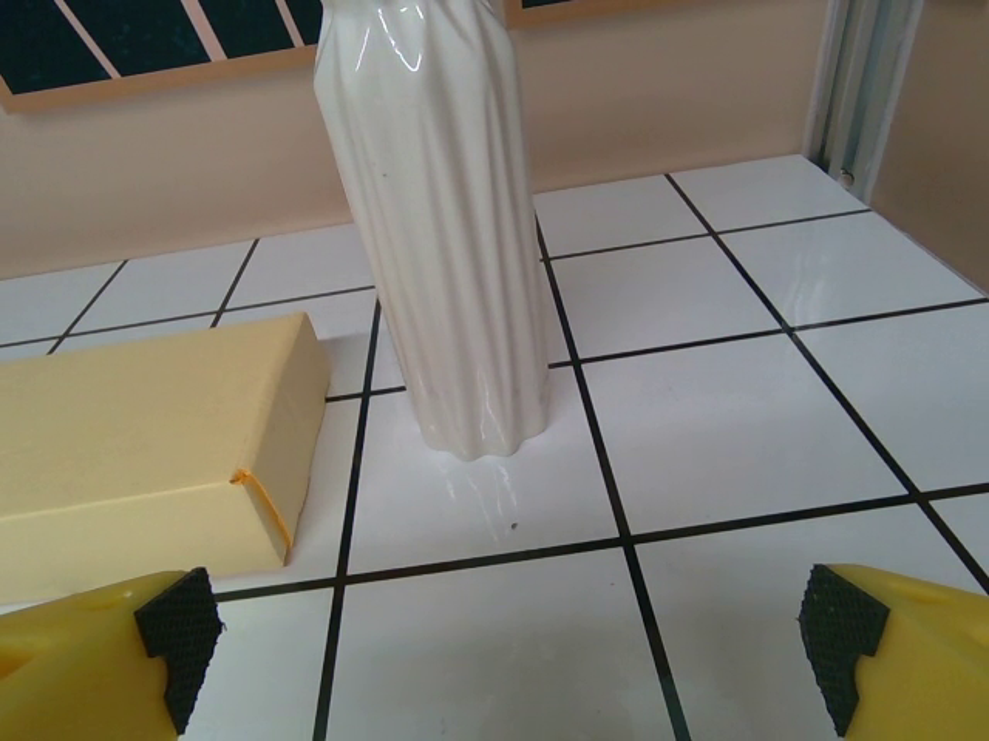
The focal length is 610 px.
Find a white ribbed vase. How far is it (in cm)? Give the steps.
Position in the image: (441, 232)
Edges: (360, 235), (533, 212)
Span in the image = sqrt((533 - 360)^2 + (235 - 212)^2) = 175 px
Actual span ≈ 5.6 cm
Distance = focal length * actual span / span in the image = 610 * 5.6 / 175 = 19.5 cm
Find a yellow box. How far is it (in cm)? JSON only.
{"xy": [139, 448], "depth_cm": 21.5}
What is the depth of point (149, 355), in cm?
26.1
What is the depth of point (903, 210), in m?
0.401
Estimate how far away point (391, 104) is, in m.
0.158
